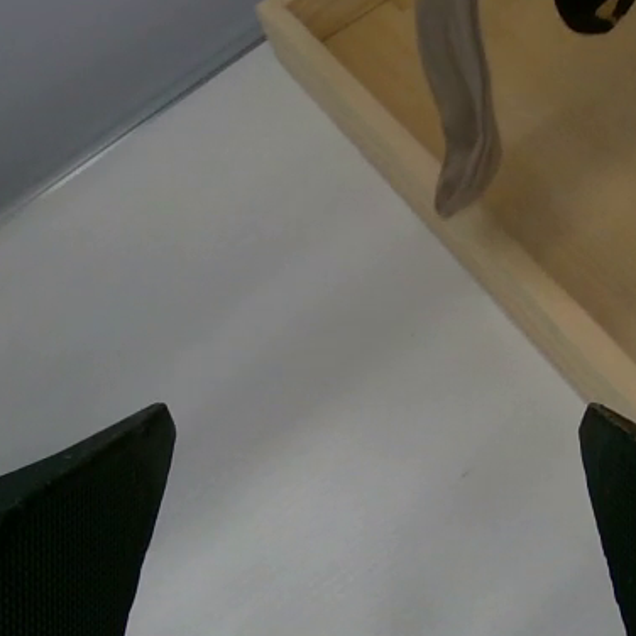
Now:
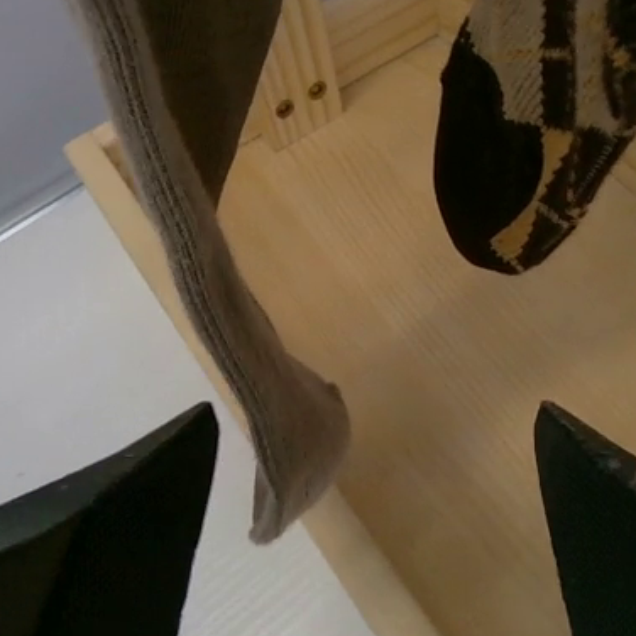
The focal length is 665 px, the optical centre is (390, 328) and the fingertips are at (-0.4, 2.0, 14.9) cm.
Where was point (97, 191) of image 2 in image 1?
[278, 41]
